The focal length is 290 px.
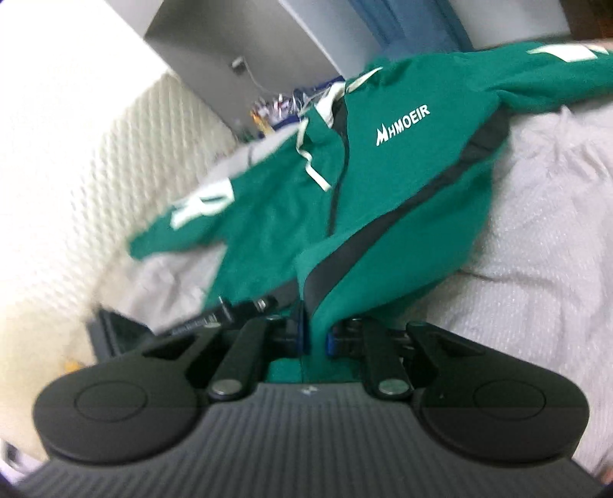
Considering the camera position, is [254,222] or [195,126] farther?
[195,126]

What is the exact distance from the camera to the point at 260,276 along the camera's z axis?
0.46m

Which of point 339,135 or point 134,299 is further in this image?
point 134,299

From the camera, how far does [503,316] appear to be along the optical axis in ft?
0.66

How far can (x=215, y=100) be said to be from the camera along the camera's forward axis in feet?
4.05

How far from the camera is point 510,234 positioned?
232mm

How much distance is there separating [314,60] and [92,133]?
1.09 m

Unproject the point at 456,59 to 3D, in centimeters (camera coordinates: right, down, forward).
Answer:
(25.4, -31.1, 36.7)

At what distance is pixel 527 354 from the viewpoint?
0.16 meters

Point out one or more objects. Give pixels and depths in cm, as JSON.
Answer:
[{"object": "grey cabinet", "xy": [229, 23], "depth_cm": 112.8}, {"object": "cream quilted panel", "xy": [95, 172], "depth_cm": 82.5}, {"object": "pale bedspread", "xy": [536, 229], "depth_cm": 21.3}, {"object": "hoodie", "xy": [383, 199], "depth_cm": 36.5}]

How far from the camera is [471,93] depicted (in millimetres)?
309

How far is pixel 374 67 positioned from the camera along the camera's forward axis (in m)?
0.52

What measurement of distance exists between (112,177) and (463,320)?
113.4cm

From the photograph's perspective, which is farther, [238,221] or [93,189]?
[93,189]

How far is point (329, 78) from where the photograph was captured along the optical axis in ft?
4.22

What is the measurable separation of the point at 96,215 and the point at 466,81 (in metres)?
1.14

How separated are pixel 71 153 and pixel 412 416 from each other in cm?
125.1

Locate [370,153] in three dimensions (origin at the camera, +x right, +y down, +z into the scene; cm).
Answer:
(10.0, -14.2, 44.3)
